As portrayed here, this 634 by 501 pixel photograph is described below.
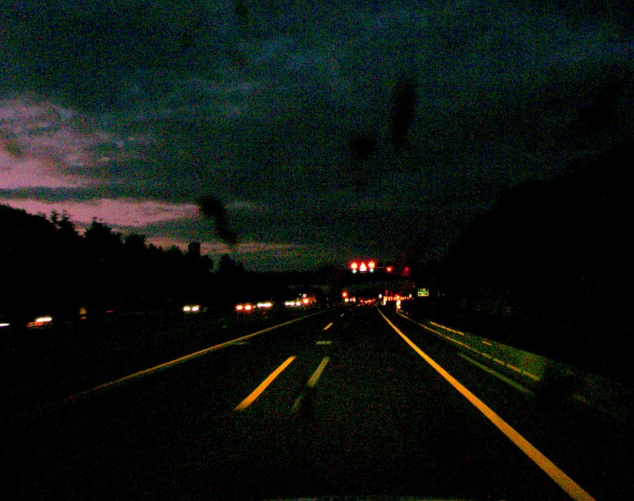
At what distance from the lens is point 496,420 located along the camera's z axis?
242 inches

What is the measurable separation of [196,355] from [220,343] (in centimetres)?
377

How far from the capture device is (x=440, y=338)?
18187 millimetres

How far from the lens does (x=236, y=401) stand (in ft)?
25.9

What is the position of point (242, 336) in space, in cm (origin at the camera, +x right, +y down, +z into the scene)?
(-297, 347, 2177)

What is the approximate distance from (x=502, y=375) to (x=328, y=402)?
3902 millimetres

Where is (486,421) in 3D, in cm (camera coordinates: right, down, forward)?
(207, 205, 622)

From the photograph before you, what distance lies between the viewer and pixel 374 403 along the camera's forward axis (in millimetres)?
7388

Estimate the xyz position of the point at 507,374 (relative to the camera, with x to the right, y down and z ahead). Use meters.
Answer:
(3.63, 2.32, 9.76)

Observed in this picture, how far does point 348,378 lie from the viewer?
9819 mm

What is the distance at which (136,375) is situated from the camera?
10985 millimetres

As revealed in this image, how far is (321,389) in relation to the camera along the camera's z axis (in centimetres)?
871

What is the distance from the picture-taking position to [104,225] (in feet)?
263

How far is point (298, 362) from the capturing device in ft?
41.7
